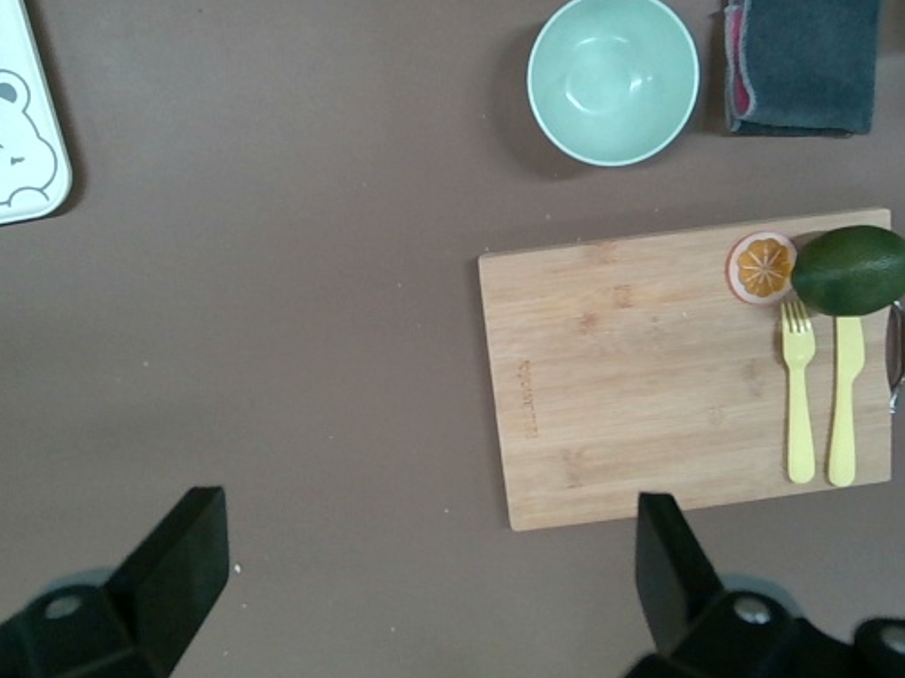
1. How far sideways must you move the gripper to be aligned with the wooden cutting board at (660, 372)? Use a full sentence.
Measured sideways from the fingers, the position of the wooden cutting board at (660, 372) is 0.158 m to the right.
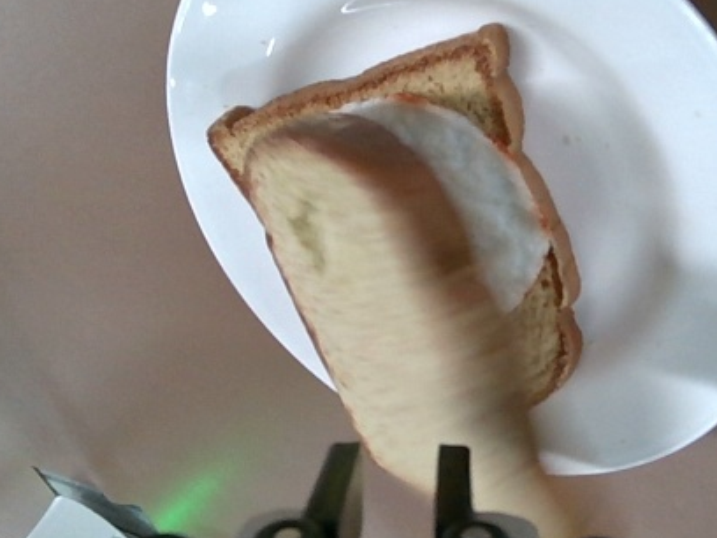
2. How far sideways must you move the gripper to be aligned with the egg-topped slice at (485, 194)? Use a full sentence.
Measured sideways from the fingers, the position of the egg-topped slice at (485, 194) is 0.023 m to the right.
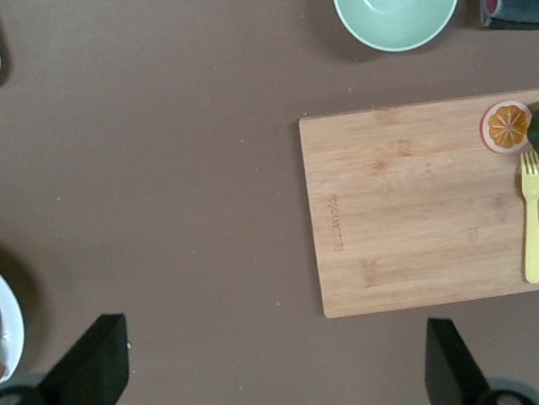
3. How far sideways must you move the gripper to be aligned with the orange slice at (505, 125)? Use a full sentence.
Measured sideways from the fingers, the position of the orange slice at (505, 125) is 0.219 m to the right.
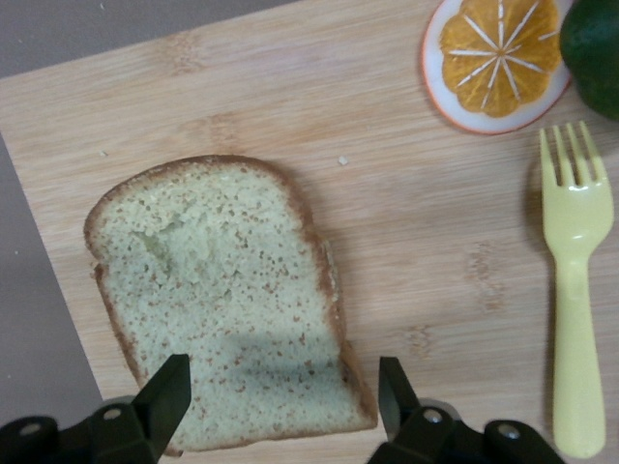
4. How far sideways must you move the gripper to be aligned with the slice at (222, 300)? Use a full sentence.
Measured sideways from the fingers, the position of the slice at (222, 300) is 0.030 m to the left.
